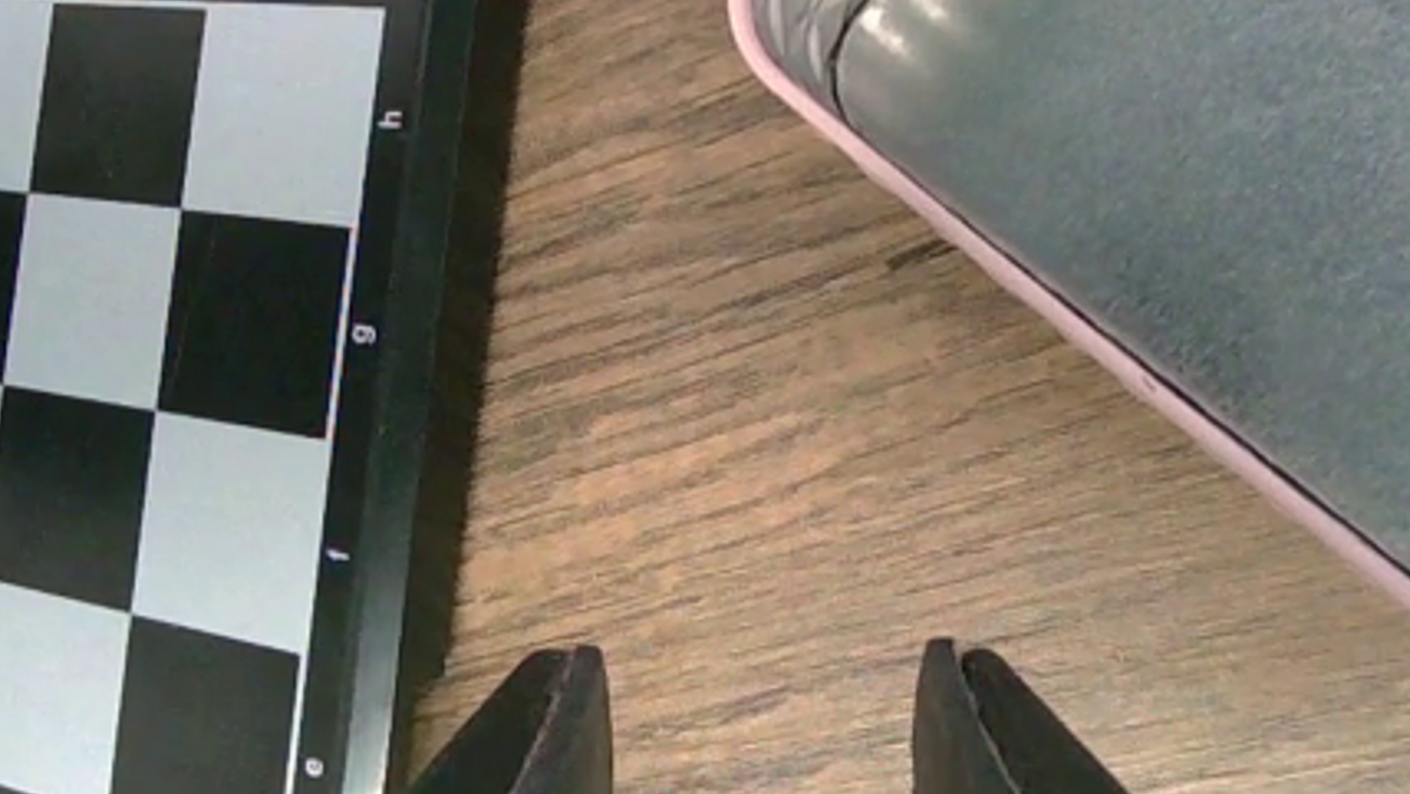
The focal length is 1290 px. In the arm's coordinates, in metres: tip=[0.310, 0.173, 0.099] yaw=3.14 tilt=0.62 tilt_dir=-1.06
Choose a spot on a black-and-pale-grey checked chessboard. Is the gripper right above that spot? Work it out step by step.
Black-and-pale-grey checked chessboard: pixel (54, 308)
Where the gripper would land: (962, 572)
Offset right in the picture: about -0.142 m
Offset up in the picture: about 0.038 m
Picture right, in the arm's axes = (cos(yaw), sin(yaw)) = (cos(3.14), sin(3.14)) = (-1.000, 0.002)
Picture up, in the arm's axes = (-sin(yaw), cos(yaw)) = (-0.002, -1.000)
Move = offset right * picture right + offset up * picture up = -0.142 * (-1.000, 0.002) + 0.038 * (-0.002, -1.000) = (0.142, -0.038) m
Goal = tip + move = (0.310, 0.173) + (0.142, -0.038) = (0.452, 0.135) m
Length of the move = sqrt(0.142^2 + (-0.038)^2) = 0.147 m
Lined up (within 0.02 m)? 0.147 >= 0.02, so no
